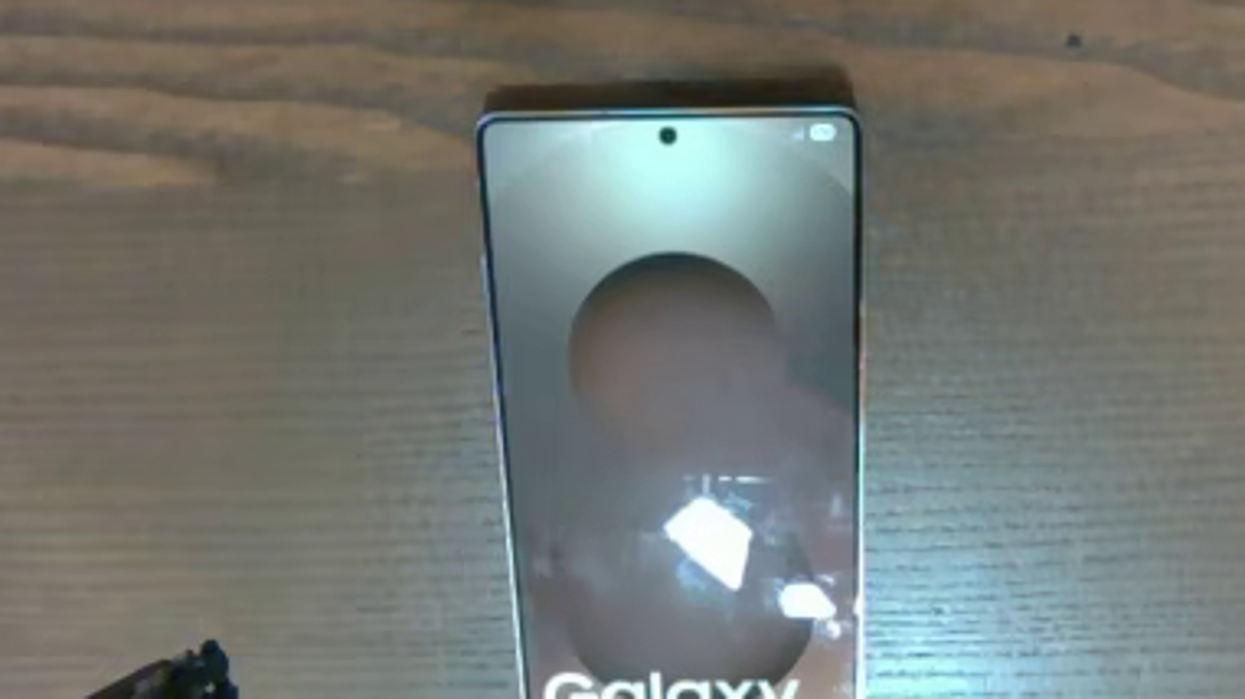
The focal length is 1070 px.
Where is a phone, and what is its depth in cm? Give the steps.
Location: (668, 213)
Opposite edges: (501, 460), (861, 460)
Size in the image = 861 - 501 = 360 px
Physical size: about 7.7 cm
Depth = focal length * physical size / size in the image = 1070 * 7.7 / 360 = 22.9 cm
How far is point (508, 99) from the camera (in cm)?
21.6
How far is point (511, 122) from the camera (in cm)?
20.9
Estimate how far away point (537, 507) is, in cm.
22.9
